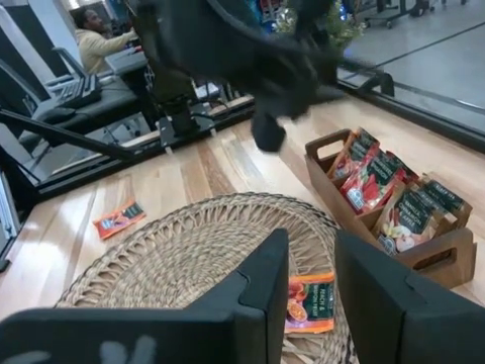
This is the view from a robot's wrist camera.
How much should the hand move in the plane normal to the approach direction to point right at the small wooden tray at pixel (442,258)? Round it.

5in right, then 4in down

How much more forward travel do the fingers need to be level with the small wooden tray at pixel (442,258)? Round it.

approx. 6in

